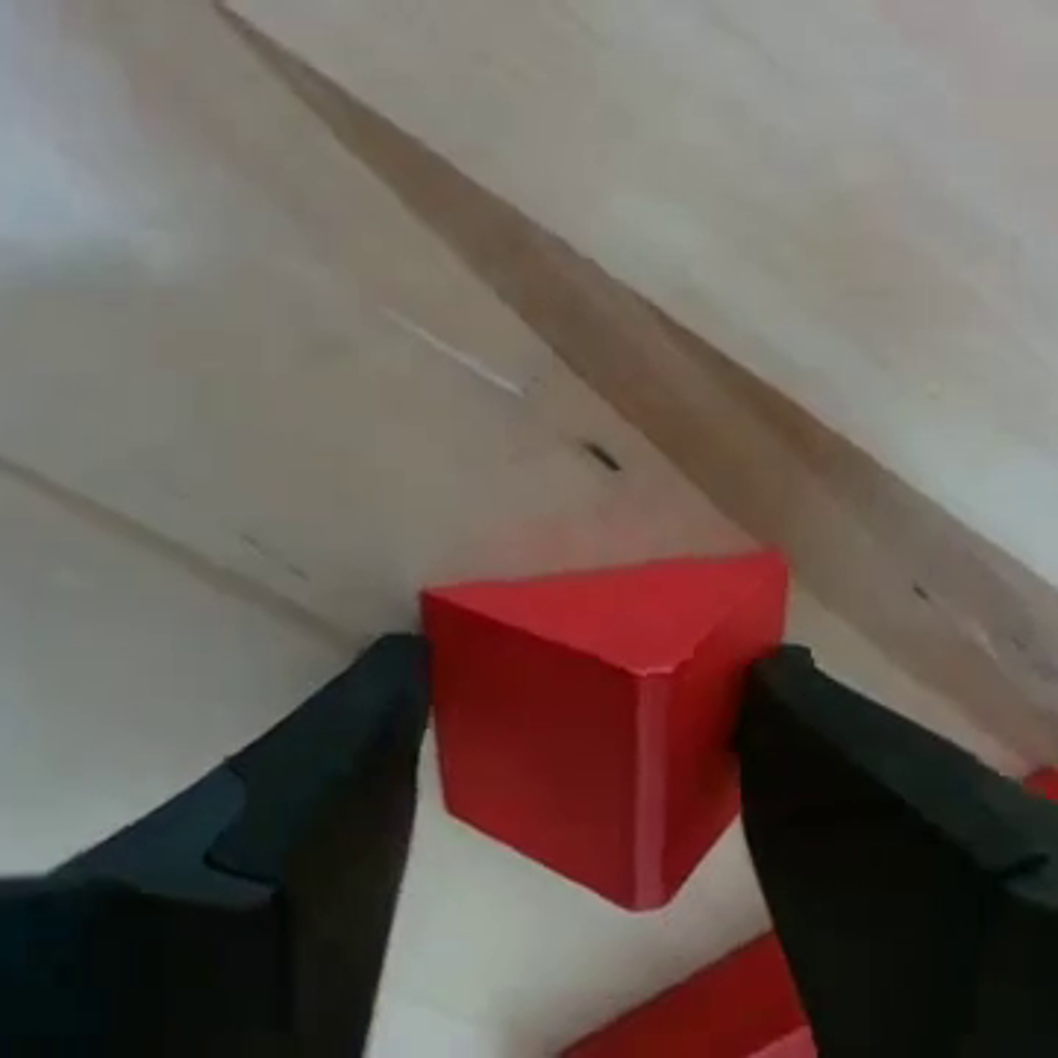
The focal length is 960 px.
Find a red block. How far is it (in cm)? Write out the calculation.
Position in the image: (609, 721)
Edge pixels: (602, 569), (641, 908)
Span in pixels = √((641 − 602)² + (908 − 569)²) = 341 px
Actual span ≈ 3.4 cm
Distance from the camera = focal length × actual span / span in pixels = 960 × 3.4 / 341 = 9.6 cm
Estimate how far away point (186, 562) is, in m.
0.092
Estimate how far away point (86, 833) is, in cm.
10.5
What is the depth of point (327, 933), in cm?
6.9
